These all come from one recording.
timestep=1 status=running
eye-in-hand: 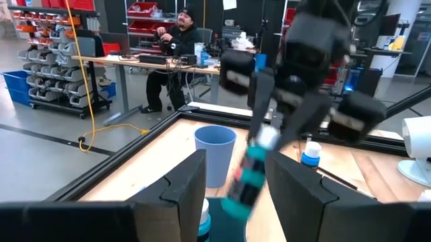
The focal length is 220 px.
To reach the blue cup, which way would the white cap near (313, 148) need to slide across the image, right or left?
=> left
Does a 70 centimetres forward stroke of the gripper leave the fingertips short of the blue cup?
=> no
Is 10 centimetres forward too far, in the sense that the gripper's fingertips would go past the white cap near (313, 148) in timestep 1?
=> no
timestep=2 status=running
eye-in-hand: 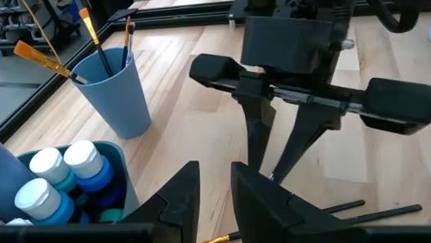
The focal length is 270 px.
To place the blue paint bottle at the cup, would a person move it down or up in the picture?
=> up
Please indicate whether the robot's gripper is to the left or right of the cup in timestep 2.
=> right
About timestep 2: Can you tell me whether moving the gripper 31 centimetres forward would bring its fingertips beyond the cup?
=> yes
